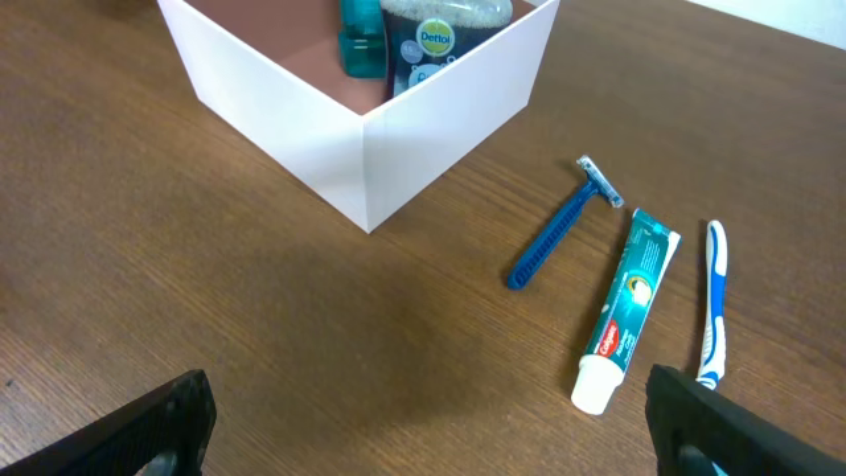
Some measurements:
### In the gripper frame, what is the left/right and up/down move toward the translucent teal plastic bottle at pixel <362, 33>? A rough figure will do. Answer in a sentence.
Aligning the claw with the translucent teal plastic bottle at pixel <362, 33> in the tool frame takes 5 centimeters left and 8 centimeters up.

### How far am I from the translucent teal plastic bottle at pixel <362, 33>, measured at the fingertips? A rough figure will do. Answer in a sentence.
Distance from the claw tips to the translucent teal plastic bottle at pixel <362, 33> is estimated at 32 centimeters.

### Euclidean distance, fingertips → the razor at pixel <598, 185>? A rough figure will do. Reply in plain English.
Straight-line range from the fingertips to the razor at pixel <598, 185>: 25 centimeters.

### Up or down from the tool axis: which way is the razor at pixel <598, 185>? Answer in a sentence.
In gripper coordinates, the vertical direction toward the razor at pixel <598, 185> is down.

